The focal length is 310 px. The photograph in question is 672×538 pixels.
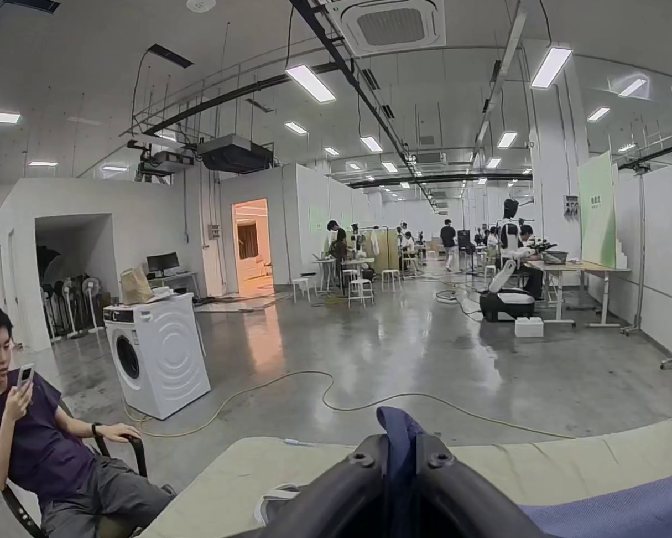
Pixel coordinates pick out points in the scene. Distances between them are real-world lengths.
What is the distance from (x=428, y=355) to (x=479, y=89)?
5.940m

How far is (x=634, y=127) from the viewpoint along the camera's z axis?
443.7 centimetres

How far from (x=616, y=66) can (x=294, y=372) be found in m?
7.908

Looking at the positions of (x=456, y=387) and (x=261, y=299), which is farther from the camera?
(x=261, y=299)

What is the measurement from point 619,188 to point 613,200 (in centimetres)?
35.8

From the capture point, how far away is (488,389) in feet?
6.360

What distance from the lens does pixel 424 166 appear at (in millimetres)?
7018

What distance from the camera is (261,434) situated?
1.759 m

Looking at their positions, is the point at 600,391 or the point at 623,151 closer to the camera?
the point at 600,391

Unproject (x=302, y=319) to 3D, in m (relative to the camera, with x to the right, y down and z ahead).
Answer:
(-0.521, 0.752, 4.707)

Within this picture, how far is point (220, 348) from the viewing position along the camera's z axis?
12.035 feet

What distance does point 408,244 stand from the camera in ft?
21.834

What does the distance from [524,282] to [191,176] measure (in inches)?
284.30

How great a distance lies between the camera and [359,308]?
504.0 cm

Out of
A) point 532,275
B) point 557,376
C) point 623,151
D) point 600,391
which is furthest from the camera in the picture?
point 623,151

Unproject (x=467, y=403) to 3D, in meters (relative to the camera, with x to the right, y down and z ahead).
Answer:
(0.848, 0.892, 1.815)

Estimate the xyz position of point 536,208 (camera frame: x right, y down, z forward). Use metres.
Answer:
(3.540, -1.198, 4.811)

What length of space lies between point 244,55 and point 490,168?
5.607m

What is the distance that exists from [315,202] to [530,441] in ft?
21.643

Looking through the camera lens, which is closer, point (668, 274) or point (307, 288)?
point (668, 274)

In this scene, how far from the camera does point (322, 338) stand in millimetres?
3715

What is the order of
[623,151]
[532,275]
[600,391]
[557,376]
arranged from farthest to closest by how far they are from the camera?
[623,151] > [532,275] > [557,376] > [600,391]

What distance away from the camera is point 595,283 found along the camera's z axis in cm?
343.4
